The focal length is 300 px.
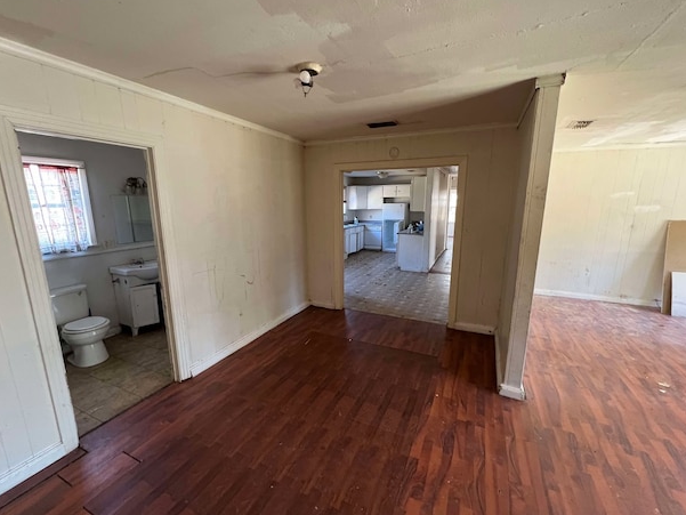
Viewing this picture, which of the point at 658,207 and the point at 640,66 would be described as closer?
the point at 640,66

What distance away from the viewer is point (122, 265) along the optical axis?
11.8 ft

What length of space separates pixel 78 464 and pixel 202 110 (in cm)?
259

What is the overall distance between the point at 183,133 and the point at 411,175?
6.46 metres

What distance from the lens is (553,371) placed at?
2722 millimetres

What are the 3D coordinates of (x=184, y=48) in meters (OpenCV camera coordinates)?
(-0.82, -1.08, 1.56)

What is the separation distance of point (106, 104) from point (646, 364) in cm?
490

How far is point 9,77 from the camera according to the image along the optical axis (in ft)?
5.00

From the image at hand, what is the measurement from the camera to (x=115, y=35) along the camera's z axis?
144 centimetres

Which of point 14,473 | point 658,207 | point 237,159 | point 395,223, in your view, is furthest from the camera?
point 395,223

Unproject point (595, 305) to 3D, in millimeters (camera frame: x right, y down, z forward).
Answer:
(3729, 713, 4425)

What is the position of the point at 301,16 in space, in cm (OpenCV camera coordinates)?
(-18, -104, 130)

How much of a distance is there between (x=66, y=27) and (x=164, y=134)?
914mm

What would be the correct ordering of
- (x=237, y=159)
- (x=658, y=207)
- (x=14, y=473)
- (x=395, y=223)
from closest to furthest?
(x=14, y=473) → (x=237, y=159) → (x=658, y=207) → (x=395, y=223)

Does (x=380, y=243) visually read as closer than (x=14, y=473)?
No

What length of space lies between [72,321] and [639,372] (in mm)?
5446

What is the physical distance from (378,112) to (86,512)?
324cm

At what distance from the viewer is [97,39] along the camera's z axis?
1.47 m

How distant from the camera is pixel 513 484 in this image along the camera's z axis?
64.1 inches

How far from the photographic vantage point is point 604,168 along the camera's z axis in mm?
4353

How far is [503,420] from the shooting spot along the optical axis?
83.3 inches

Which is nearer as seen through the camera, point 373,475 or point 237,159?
point 373,475

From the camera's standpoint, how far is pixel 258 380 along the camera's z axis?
2.60 metres
